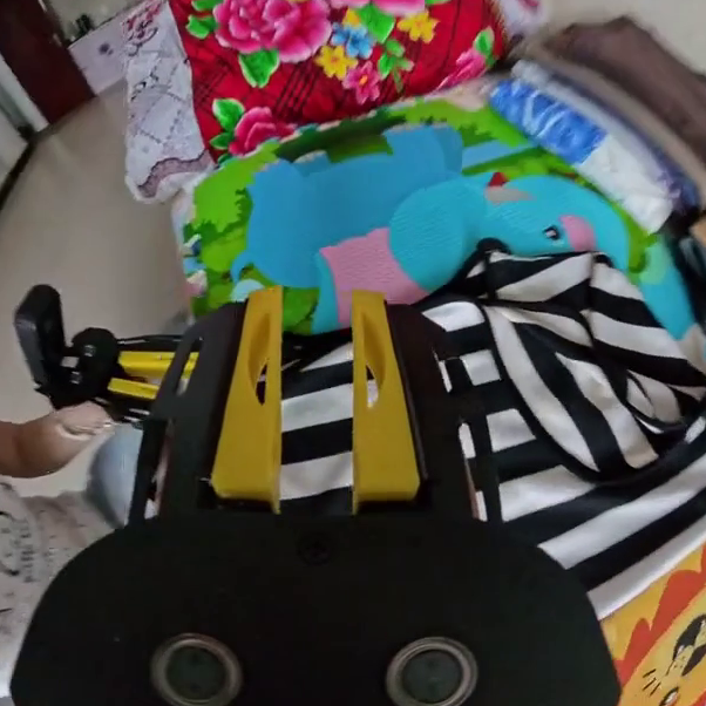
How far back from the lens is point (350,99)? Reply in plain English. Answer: The depth of point (350,99) is 52.8 centimetres.
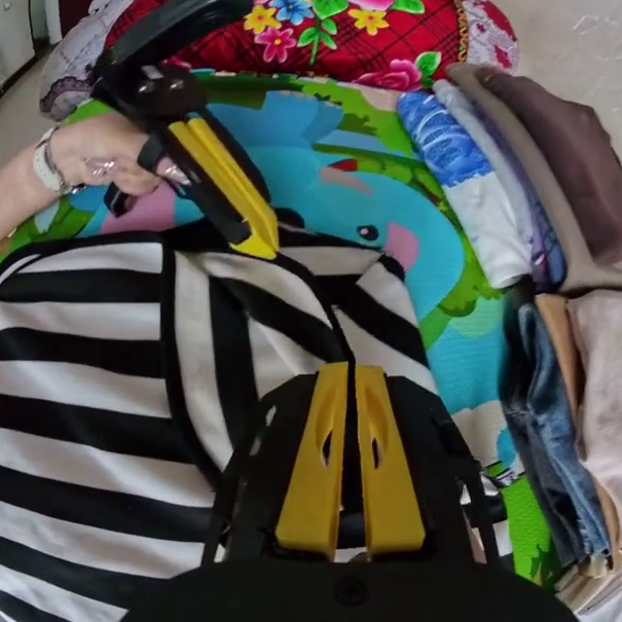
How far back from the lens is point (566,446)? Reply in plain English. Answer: The depth of point (566,446) is 21.1 centimetres.
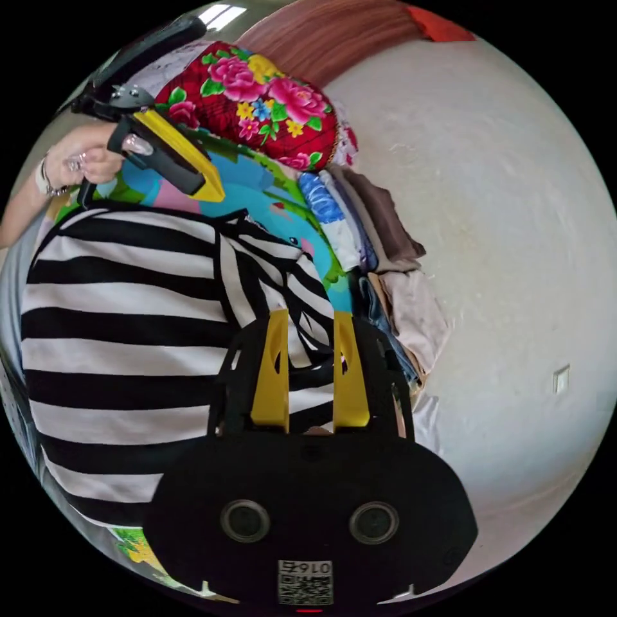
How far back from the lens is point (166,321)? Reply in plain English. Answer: The depth of point (166,321) is 18.2 centimetres.
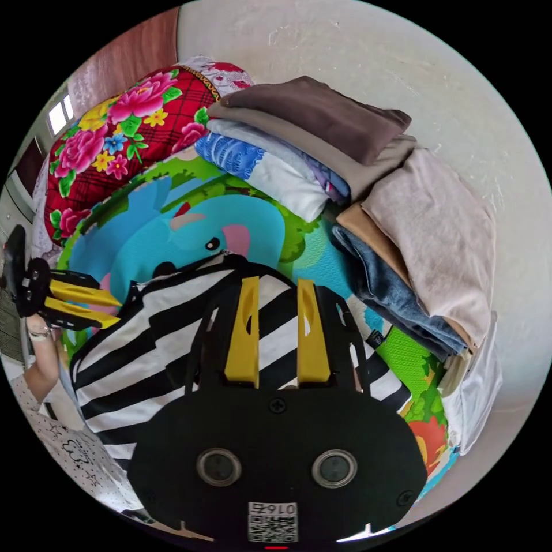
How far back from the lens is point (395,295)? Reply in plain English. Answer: The depth of point (395,295) is 19.4 centimetres.
